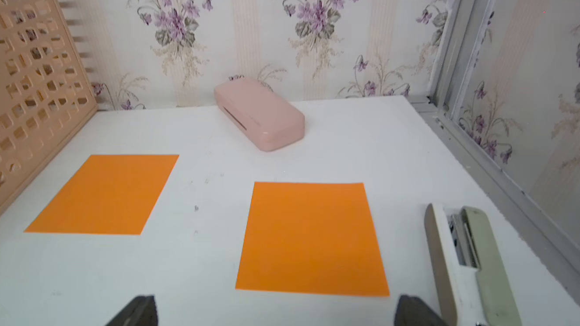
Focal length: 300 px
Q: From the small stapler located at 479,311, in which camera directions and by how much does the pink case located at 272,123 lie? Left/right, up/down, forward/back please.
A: Left by 13.4 cm, then up by 12.8 cm, then forward by 18.5 cm
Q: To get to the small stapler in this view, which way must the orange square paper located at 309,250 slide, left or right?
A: Right
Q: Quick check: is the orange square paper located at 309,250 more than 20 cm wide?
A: Nope
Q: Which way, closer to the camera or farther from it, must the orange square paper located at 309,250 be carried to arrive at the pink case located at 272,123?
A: Farther
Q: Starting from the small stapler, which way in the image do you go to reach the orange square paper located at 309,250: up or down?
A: Up
